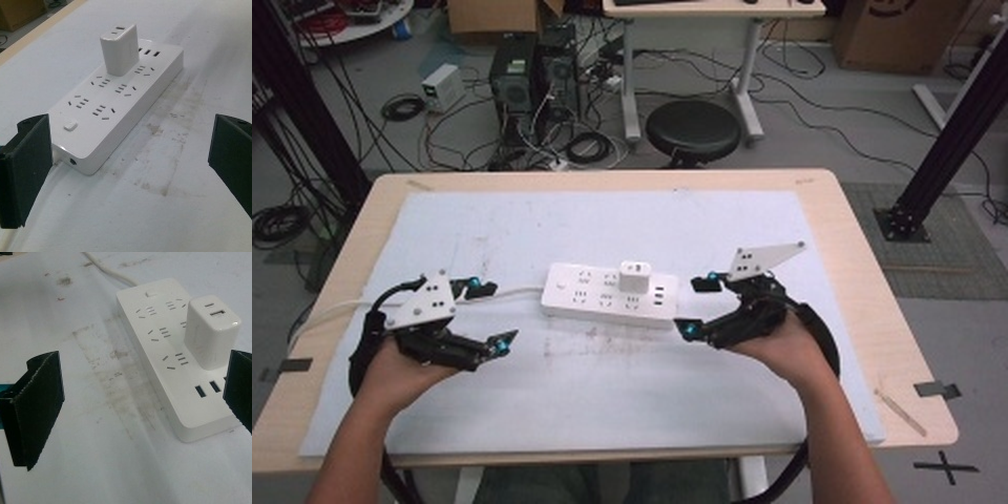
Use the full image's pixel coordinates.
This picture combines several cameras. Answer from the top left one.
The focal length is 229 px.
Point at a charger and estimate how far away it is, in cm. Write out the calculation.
Position in the image: (120, 49)
Edges: (117, 30), (126, 73)
Span in the image = √((126 - 117)² + (73 - 30)²) = 44 px
Physical span ≈ 5.3 cm
Distance = focal length × physical span / span in the image = 229 × 5.3 / 44 = 27.6 cm
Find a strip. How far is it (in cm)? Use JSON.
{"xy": [119, 110], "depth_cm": 24.6}
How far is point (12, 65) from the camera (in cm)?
42.6
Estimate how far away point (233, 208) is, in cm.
18.5
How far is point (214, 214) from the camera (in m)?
0.184
